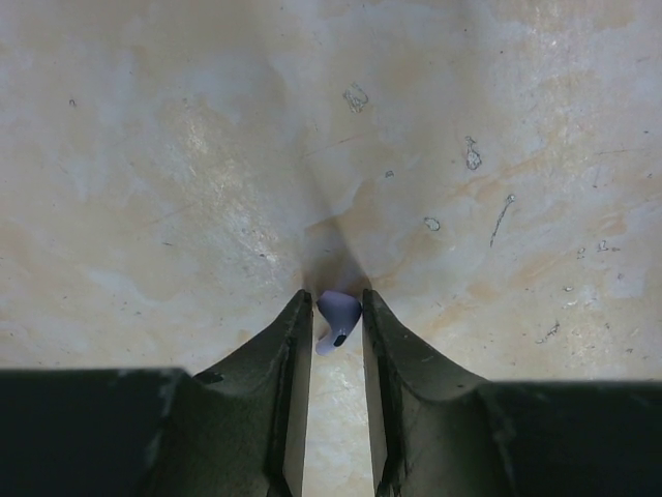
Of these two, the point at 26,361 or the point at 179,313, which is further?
the point at 26,361

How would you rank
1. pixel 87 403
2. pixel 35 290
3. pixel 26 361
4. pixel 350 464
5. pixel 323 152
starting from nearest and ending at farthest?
pixel 87 403 → pixel 323 152 → pixel 35 290 → pixel 26 361 → pixel 350 464

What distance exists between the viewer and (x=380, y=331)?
10.3 centimetres

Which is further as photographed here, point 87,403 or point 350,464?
point 350,464

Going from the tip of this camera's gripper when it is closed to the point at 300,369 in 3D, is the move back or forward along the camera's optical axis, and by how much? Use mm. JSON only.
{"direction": "back", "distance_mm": 46}

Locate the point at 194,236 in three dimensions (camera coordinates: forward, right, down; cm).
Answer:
(14.0, -4.9, -0.4)

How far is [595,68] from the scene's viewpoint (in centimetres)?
10.6

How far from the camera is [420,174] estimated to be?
0.407ft

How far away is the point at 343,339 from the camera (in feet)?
0.50

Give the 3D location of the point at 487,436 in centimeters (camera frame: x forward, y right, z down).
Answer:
(3.4, 1.3, 1.6)

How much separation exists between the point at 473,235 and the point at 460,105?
0.04 m

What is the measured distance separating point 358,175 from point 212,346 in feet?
0.32

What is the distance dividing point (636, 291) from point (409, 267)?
0.08m

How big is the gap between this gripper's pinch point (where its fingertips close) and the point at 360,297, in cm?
0.8

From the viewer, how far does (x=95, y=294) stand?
0.516 feet

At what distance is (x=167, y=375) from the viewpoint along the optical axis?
0.115 ft

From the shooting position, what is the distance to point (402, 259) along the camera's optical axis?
5.54 inches

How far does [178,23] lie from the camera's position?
0.11 metres

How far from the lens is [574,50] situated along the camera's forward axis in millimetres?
104

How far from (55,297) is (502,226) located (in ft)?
0.56

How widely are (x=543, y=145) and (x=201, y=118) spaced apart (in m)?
0.10

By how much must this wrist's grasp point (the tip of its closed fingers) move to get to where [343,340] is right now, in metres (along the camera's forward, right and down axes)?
(0.003, 0.002, 0.015)

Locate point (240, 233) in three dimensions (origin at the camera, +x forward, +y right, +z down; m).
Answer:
(0.139, -0.033, -0.005)

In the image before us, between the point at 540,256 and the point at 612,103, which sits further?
the point at 540,256

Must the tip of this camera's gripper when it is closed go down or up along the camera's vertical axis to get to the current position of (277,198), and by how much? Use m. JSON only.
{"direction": "up", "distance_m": 0.036}

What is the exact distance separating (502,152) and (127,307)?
147mm

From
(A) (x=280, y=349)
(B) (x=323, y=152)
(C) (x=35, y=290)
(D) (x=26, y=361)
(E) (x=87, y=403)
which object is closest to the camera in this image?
(E) (x=87, y=403)
